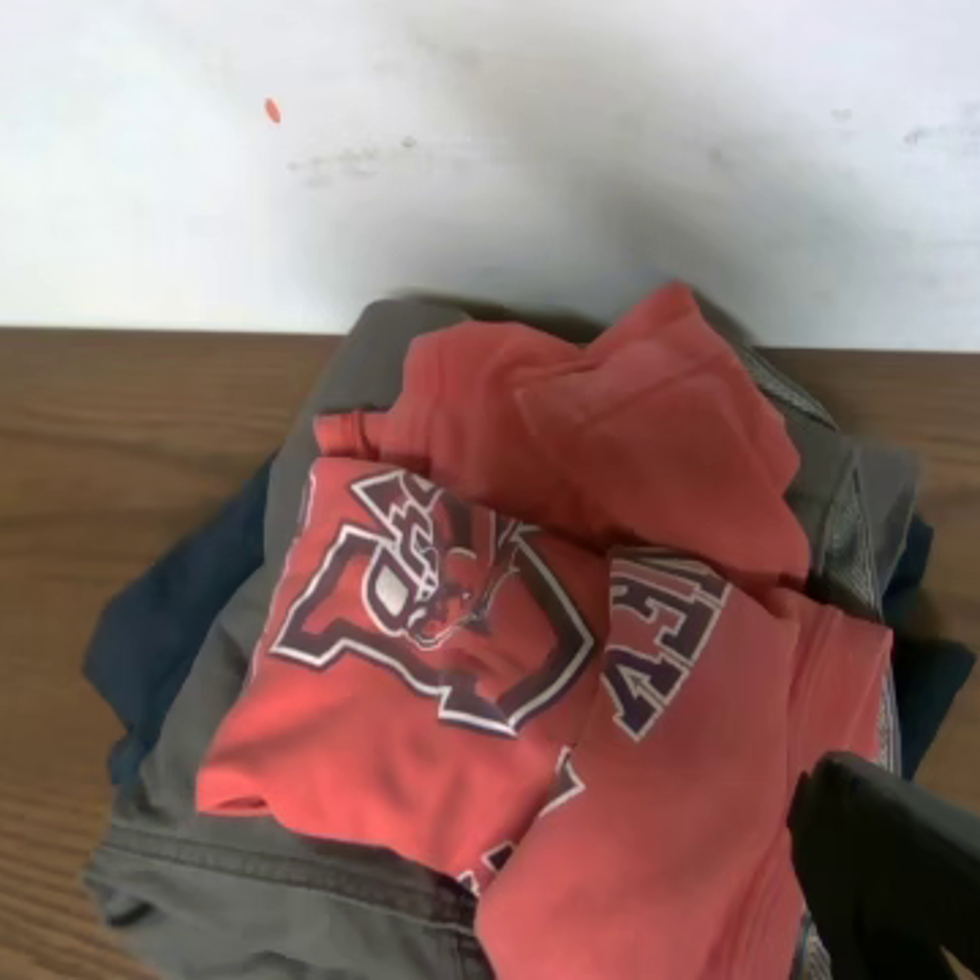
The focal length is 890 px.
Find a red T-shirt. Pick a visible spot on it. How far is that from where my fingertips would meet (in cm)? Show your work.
Where the fingertips would meet: pixel (372, 804), depth ~ 9.5 cm
Red T-shirt: pixel (545, 703), depth ~ 26.3 cm
Ahead = object depth - fingertip depth = 26.3 - 9.5 = 16.8 cm
Right of the fingertips ~ 5.0 cm
Down from the fingertips ~ 2.9 cm
Distance = sqrt(ahead**2 + right**2 + down**2) = sqrt(16.8**2 + 5.0**2 + 2.9**2) = 17.8 cm
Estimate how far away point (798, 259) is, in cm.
39.0
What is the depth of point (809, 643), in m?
0.264
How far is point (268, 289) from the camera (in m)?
0.494
